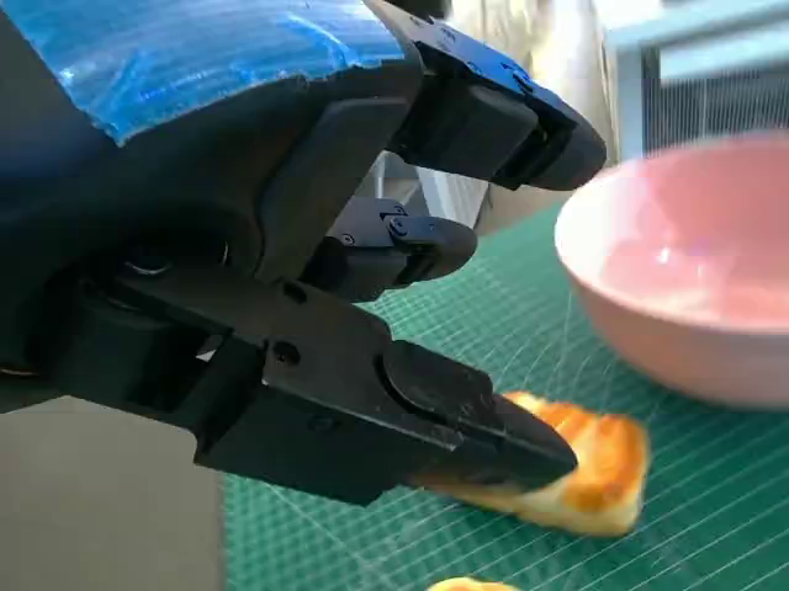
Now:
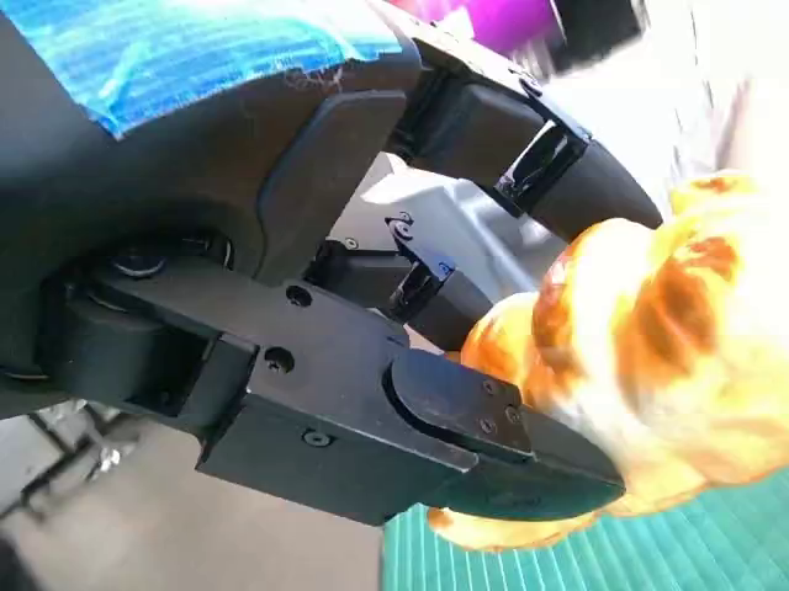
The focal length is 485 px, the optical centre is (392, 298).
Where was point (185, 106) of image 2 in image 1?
moved
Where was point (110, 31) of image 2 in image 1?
moved
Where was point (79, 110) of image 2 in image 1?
moved
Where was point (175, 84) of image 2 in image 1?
moved
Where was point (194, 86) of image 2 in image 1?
moved
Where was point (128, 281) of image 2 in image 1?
on the gripper
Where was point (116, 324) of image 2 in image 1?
on the gripper
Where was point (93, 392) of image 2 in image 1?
on the gripper
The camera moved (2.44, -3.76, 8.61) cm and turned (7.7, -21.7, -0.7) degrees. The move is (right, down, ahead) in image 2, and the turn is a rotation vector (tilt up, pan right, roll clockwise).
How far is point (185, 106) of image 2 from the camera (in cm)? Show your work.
In image 1: it moved, so can't triangulate
Depth ≈ 5.2 cm
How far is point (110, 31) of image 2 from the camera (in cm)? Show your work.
In image 1: it moved, so can't triangulate
Depth ≈ 5.1 cm
